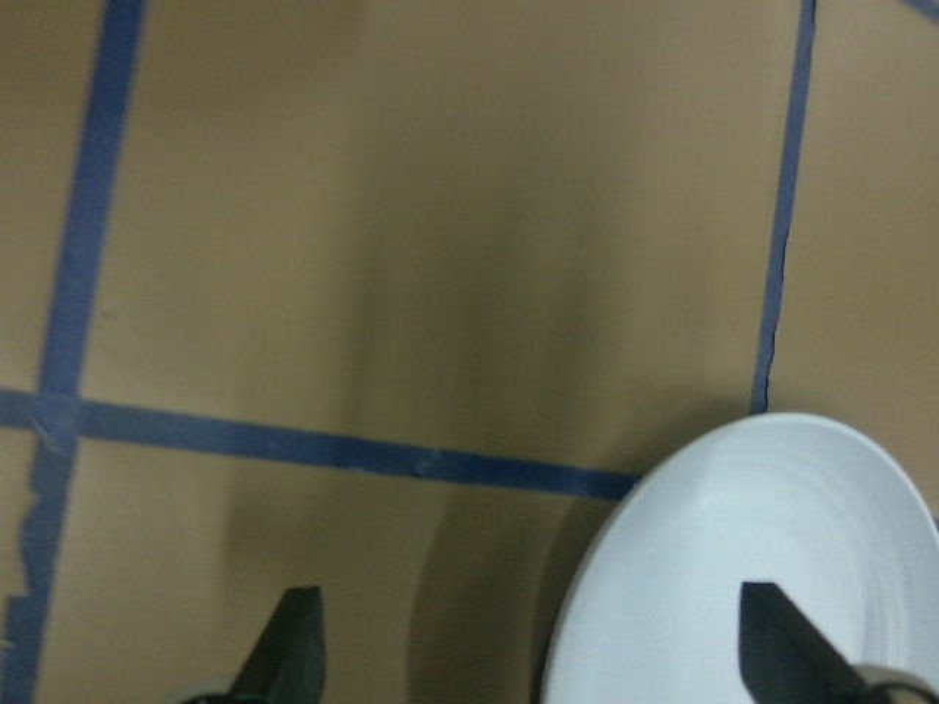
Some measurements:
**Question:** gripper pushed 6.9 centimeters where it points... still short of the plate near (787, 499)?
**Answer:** Yes.

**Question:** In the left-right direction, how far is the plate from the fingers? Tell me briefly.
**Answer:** 11.0 centimeters right or so.

